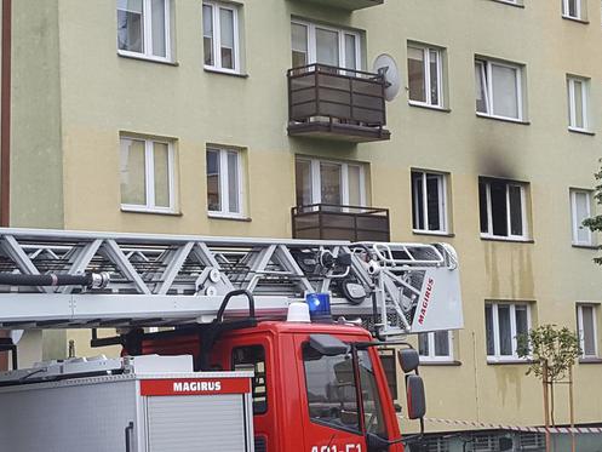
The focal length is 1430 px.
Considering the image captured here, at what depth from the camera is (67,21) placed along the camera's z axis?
23.0 metres

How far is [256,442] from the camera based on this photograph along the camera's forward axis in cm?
1048

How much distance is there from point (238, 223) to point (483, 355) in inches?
268

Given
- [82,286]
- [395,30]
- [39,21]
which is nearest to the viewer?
[82,286]

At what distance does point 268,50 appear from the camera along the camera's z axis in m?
25.9

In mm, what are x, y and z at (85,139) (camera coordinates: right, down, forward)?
(-3458, -1380, 23076)

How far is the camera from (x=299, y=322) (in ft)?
35.7

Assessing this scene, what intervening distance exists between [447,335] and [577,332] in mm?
3638

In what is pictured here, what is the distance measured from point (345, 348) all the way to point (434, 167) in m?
18.2

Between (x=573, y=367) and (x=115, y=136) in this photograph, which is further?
(x=573, y=367)

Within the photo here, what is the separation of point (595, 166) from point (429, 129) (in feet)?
18.8

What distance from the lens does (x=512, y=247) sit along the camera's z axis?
30.3 m

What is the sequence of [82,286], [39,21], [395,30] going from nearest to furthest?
[82,286] < [39,21] < [395,30]

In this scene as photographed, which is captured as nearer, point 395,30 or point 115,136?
point 115,136

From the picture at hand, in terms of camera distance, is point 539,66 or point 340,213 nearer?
point 340,213

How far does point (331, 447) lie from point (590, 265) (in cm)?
2250

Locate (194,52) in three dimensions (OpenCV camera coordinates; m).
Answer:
(-1.84, -2.99, 24.77)

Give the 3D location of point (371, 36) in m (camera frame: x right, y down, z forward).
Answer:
(1.37, -3.67, 27.87)

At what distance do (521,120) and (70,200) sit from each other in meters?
11.9

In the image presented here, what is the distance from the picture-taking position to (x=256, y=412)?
34.6 feet

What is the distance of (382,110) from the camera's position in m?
26.9

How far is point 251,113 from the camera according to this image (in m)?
25.5

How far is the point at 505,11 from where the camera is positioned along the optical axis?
30.9 meters
